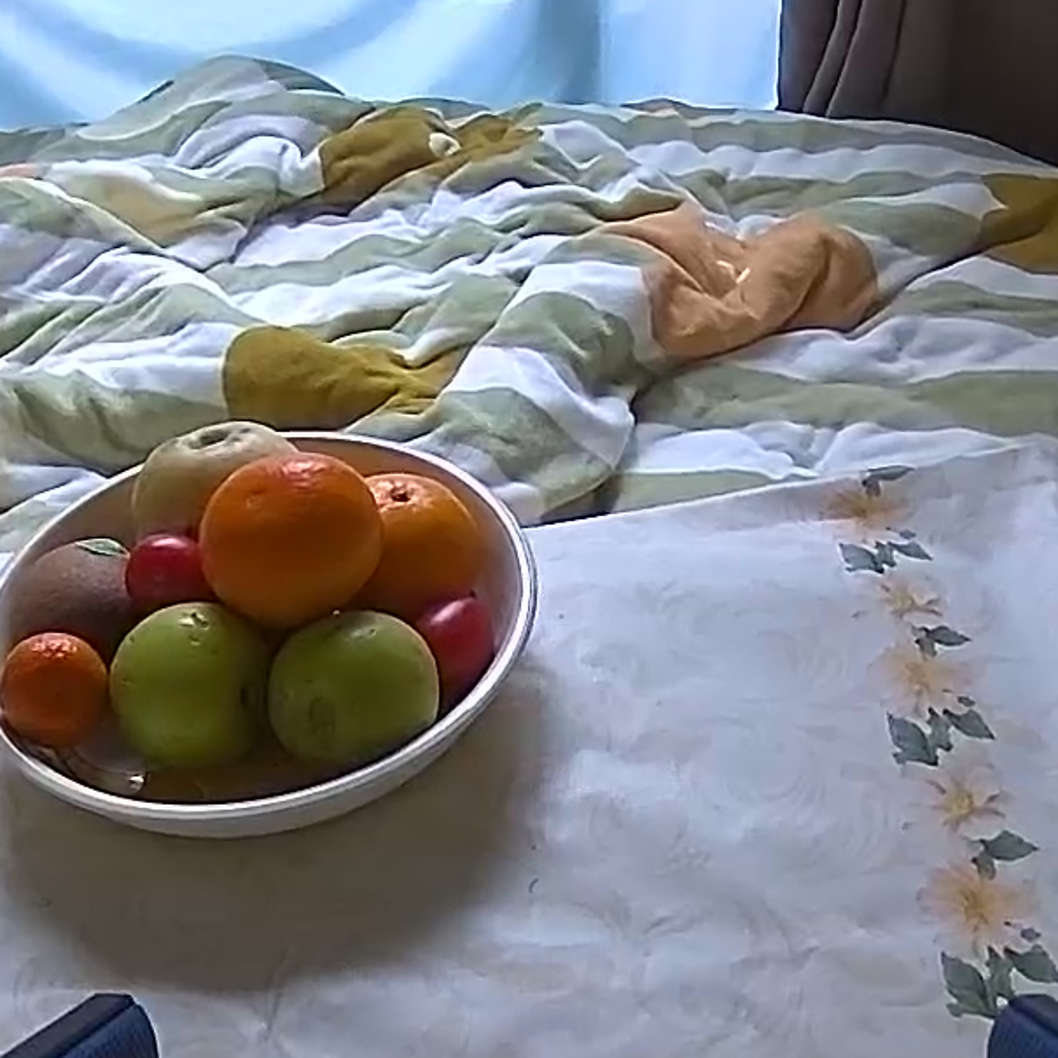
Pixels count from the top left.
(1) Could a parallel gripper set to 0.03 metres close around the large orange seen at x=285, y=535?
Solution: No
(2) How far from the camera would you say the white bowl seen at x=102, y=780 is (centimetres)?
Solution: 40.7 centimetres
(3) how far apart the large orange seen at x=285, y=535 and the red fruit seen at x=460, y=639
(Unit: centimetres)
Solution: 6.9 centimetres
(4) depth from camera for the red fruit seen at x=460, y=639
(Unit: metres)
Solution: 0.427 metres
